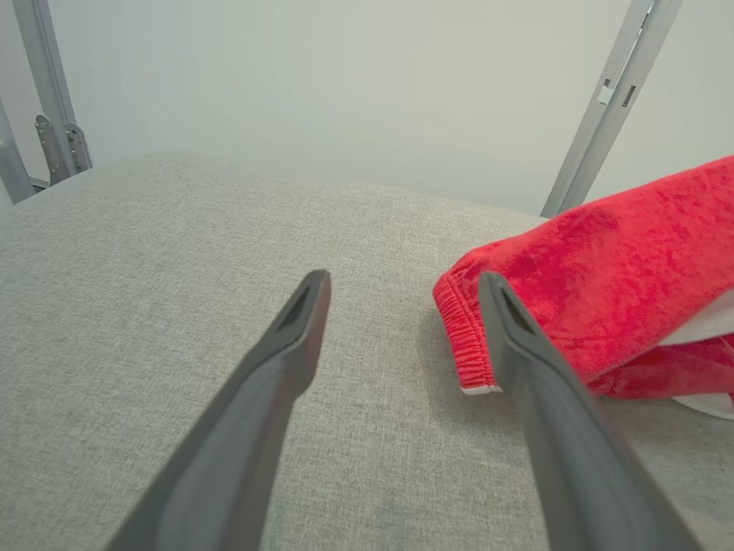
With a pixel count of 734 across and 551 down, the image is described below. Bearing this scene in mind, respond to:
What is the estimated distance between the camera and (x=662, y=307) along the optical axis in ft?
0.47

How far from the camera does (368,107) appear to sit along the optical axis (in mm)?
658

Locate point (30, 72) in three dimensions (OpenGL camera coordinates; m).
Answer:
(-0.650, 0.392, -0.709)

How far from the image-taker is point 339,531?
15.7 centimetres

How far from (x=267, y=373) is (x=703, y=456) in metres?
0.25

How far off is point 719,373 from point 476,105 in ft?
1.85

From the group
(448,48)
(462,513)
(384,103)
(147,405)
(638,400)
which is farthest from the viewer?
(384,103)

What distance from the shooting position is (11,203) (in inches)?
28.44

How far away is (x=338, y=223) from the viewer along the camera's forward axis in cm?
33.4

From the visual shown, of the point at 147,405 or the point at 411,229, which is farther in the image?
the point at 411,229

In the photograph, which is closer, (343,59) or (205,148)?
(343,59)

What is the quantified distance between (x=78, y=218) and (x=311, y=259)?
0.20 meters

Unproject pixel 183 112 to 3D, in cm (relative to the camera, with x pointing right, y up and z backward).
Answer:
(-35.4, 31.5, -72.2)

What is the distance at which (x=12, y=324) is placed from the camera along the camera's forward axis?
21.5cm

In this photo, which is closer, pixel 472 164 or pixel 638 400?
pixel 638 400

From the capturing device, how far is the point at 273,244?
0.30 meters

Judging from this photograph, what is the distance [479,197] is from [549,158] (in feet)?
0.47

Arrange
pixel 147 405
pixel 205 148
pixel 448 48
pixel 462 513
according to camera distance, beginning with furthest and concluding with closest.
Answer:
1. pixel 205 148
2. pixel 448 48
3. pixel 147 405
4. pixel 462 513

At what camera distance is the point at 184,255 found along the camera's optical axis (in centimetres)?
27.6

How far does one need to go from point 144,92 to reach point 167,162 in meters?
0.43

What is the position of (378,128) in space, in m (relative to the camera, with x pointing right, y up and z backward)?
(0.023, 0.271, -0.678)

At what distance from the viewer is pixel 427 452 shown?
183mm

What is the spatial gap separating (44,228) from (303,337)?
12.59 inches
